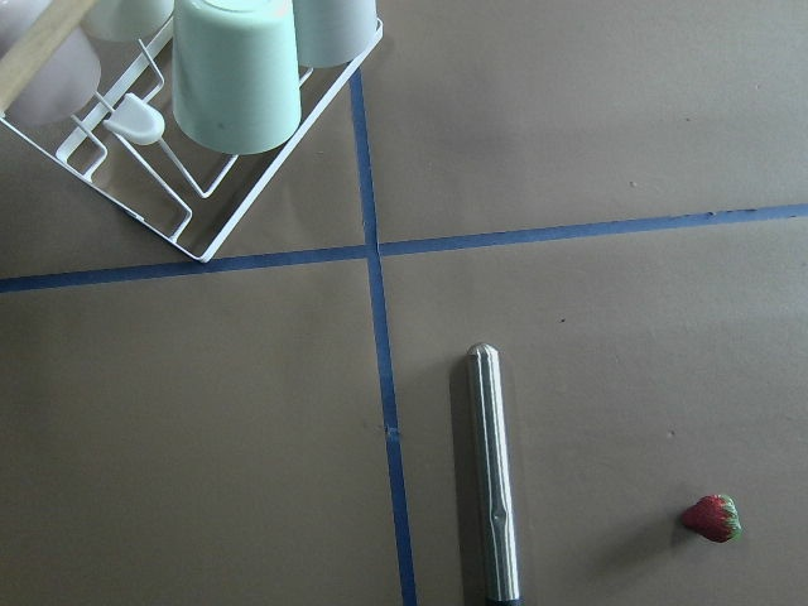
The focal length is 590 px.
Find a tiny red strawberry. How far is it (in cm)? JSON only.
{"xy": [713, 518], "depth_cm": 40.2}
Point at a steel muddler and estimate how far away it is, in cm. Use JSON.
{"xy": [493, 480], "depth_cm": 40.6}
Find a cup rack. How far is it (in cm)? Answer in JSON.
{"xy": [227, 190], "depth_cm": 43.2}
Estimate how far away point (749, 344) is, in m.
0.444
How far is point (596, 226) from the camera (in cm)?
44.8
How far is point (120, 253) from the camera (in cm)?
42.2
